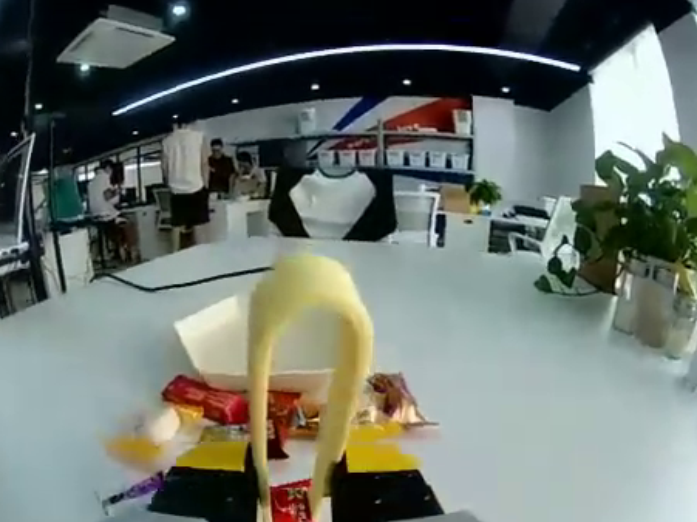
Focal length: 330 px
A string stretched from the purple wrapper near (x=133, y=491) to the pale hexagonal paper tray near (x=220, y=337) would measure 24.4 centimetres.
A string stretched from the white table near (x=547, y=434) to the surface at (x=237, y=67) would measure 443.6 centimetres.
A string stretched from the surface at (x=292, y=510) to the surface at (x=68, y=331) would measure 45.5 centimetres.
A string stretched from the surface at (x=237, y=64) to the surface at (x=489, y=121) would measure 358.9 centimetres.
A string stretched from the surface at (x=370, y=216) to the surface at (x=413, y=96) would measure 442.0 centimetres.
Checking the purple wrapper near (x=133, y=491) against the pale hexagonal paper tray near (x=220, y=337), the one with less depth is the purple wrapper.
